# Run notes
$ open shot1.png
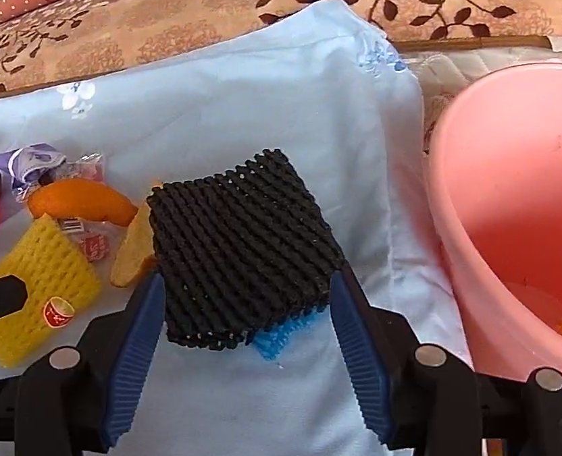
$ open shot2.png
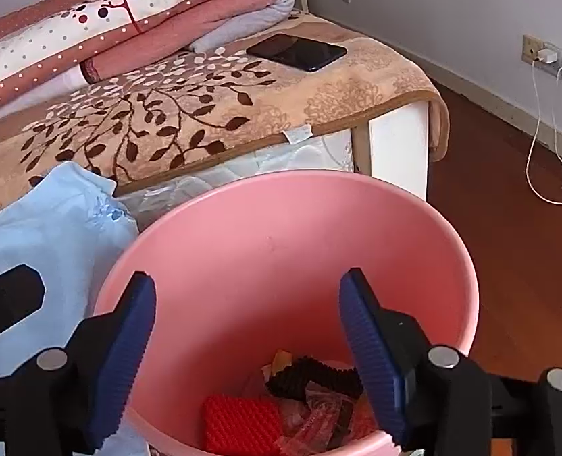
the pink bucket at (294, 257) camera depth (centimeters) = 35.0
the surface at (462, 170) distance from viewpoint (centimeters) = 109.2
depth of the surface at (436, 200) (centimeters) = 101.3
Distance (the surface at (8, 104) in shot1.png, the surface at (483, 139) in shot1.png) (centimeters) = 43.6
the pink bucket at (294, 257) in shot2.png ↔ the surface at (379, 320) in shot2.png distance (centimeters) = 25.1
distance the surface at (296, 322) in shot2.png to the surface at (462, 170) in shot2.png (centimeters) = 89.2
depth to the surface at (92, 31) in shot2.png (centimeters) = 54.6
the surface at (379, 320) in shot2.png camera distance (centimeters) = 10.0
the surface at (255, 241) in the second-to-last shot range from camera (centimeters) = 18.4
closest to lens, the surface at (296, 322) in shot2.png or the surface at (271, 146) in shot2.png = surface at (296, 322) in shot2.png
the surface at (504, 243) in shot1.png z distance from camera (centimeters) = 32.8
